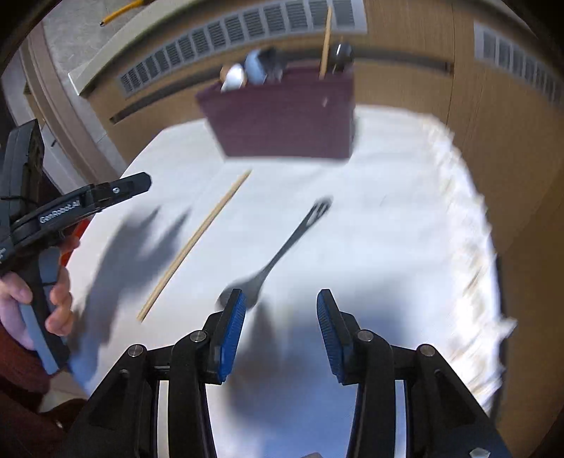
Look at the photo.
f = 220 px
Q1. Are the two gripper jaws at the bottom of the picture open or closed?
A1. They are open.

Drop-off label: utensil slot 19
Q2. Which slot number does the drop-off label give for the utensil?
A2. The label gives utensil slot 19.

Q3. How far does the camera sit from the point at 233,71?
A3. 20.7 cm

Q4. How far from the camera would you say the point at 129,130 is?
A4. 48.4 cm

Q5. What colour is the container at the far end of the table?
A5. The container is dark purple.

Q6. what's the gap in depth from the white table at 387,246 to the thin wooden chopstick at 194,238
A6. 5.1 cm

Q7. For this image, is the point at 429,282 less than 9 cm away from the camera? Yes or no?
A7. no

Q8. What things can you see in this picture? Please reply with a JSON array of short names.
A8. ["table", "thin wooden stick", "dark spoon-shaped utensil", "bin with utensils", "black gripper with blue fingertips", "hand holding a black device"]

